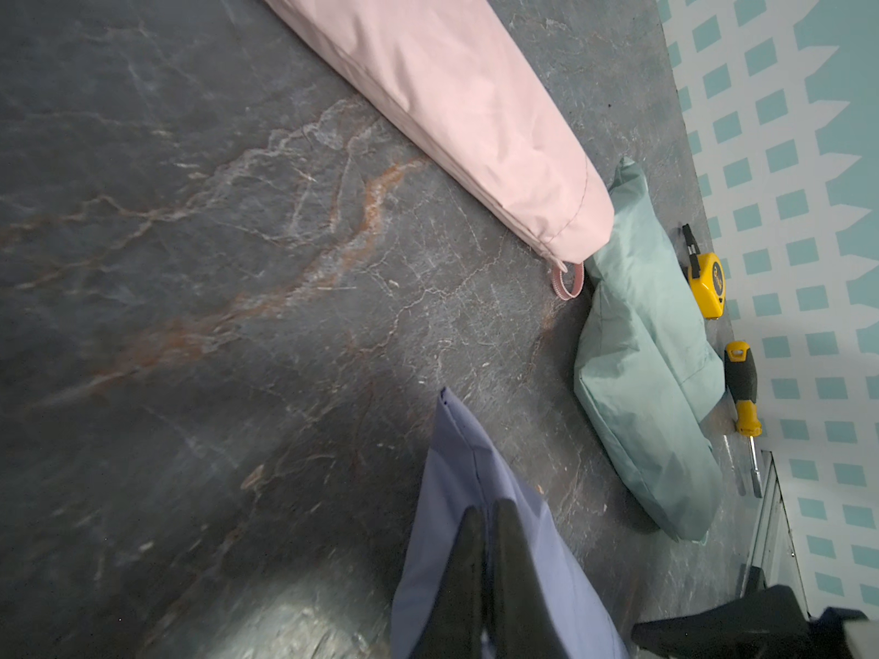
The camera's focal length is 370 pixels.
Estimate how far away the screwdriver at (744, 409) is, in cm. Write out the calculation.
Real span: about 18.4 cm
Opposite edges: (735, 341), (757, 496)
Span in the image = sqrt((757 - 735)^2 + (496 - 341)^2) = 157 px
Depth = focal length * real span / span in the image = 370 * 18.4 / 157 = 43.4 cm
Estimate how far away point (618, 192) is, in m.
0.24
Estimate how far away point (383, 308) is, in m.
0.14
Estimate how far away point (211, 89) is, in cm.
10.9
